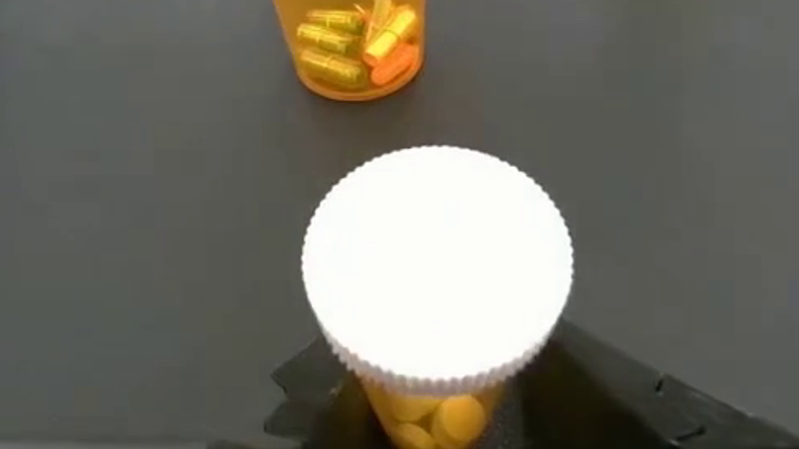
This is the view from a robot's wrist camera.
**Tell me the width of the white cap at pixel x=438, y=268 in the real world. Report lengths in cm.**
It's about 2.8 centimetres across.

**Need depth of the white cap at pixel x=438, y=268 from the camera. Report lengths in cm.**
Roughly 5.5 centimetres from the viewpoint.

